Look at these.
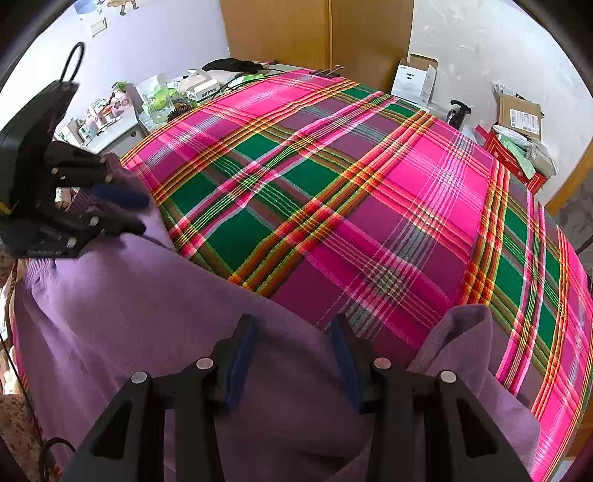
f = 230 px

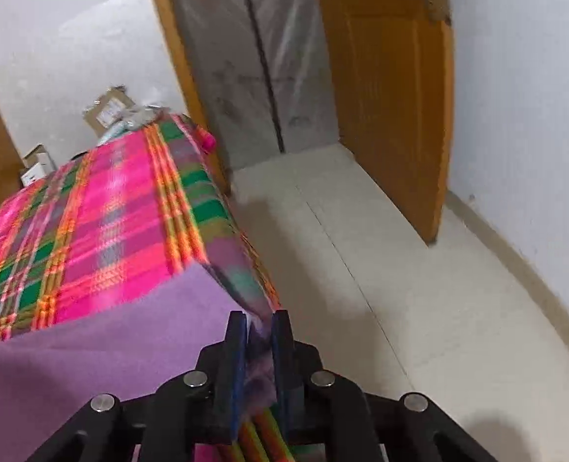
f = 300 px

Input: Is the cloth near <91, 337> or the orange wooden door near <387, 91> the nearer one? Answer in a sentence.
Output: Of the cloth near <91, 337> and the orange wooden door near <387, 91>, the camera is closer to the cloth.
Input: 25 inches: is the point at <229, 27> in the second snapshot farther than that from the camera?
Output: yes
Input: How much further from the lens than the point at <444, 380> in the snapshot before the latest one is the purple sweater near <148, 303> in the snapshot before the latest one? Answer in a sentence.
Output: Measured from the camera, the purple sweater near <148, 303> in the snapshot before the latest one sits behind the point at <444, 380> in the snapshot before the latest one by 2.1 inches.
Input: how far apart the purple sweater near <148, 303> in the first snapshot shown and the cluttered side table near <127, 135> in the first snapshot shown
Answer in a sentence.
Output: From the purple sweater near <148, 303> in the first snapshot shown to the cluttered side table near <127, 135> in the first snapshot shown it is 35.7 inches.
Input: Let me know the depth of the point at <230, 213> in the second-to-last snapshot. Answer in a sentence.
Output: The camera sees the point at <230, 213> in the second-to-last snapshot at a depth of 6.7 inches.
